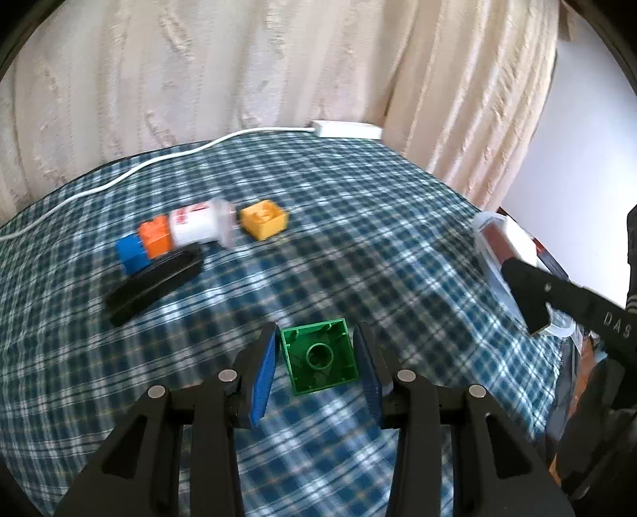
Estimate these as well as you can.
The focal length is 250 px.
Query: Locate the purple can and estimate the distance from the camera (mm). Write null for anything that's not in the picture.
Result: null
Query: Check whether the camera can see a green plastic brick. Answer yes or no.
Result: yes
